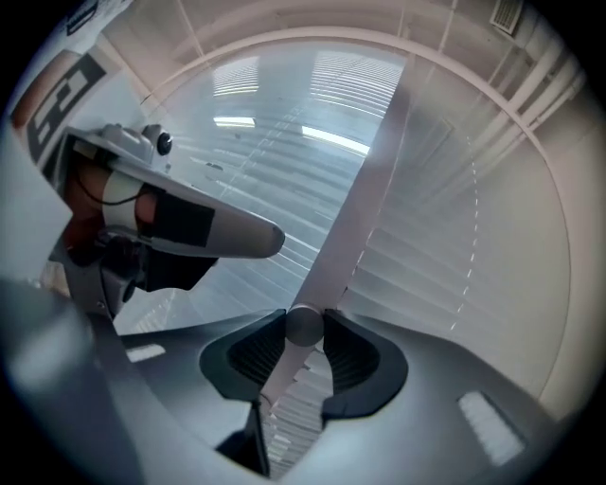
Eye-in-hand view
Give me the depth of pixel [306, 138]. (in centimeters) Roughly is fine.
22 cm.
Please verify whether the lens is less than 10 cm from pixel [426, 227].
No.
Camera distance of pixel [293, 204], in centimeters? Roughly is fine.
20 cm.
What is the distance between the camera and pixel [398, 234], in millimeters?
160 mm.
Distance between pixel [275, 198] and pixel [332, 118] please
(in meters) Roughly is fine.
0.20 m.
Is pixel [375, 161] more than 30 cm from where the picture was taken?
No.
